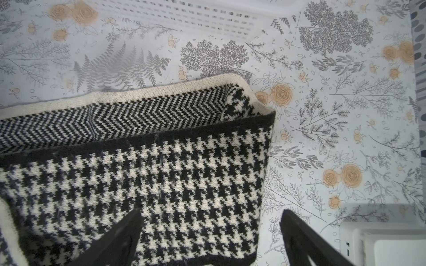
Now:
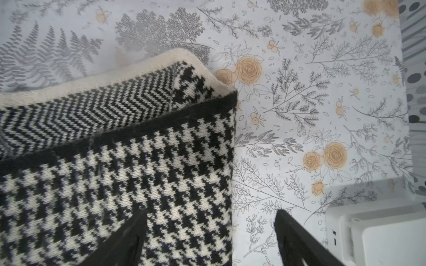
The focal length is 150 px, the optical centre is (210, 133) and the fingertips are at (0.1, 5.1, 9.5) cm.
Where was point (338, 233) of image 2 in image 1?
[352, 245]
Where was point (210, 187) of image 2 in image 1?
[247, 185]
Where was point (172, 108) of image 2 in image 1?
[224, 118]
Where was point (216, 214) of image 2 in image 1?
[250, 208]
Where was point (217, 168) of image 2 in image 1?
[256, 170]
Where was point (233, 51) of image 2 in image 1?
[270, 78]
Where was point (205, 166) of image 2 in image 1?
[247, 167]
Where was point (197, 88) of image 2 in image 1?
[244, 105]
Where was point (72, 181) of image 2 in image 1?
[137, 166]
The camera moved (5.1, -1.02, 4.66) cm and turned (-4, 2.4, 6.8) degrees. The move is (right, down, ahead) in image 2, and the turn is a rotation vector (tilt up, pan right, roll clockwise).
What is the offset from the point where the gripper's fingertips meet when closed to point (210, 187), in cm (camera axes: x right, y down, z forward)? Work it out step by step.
In image 1: (247, 185)
Lens distortion: small
Corrected for the turn = (247, 185) rotated by (4, -2.4, -6.8) degrees = (245, 169)
Disparity in x = 245 - 210 = 35 px
Pixels from centre = 245 - 210 = 35 px
Depth = (focal length * move right - pixels from centre * move ahead) / disparity = (150 * 5.1 - 35 * 4.66) / 35 = (765 - 163.1) / 35 = 601.9 / 35 = 17.2 cm
Right of the camera ≈ -0.1 cm
Down from the camera ≈ 5.9 cm
From the fingertips = (right, down, depth) - fingertips = (-0.1, 5.9, 17.2) - (0.1, 5.1, 9.5) = (-0.2, 0.8, 7.7) cm
Between the fingers? no
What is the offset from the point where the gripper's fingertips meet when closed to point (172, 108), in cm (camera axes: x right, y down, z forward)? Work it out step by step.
In image 1: (224, 118)
Lens distortion: small
Corrected for the turn = (224, 118) rotated by (4, -2.4, -6.8) degrees = (215, 106)
Disparity in x = 215 - 172 = 43 px
Pixels from centre = 215 - 210 = 5 px
Depth = (focal length * move right - pixels from centre * move ahead) / disparity = (150 * 5.1 - 5 * 4.66) / 43 = (765 - 23.3) / 43 = 741.7 / 43 = 17.2 cm
Right of the camera ≈ -4.4 cm
Down from the camera ≈ -2.7 cm
From the fingertips = (right, down, depth) - fingertips = (-4.4, -2.7, 17.2) - (0.1, 5.1, 9.5) = (-4.5, -7.8, 7.7) cm
Between the fingers? no
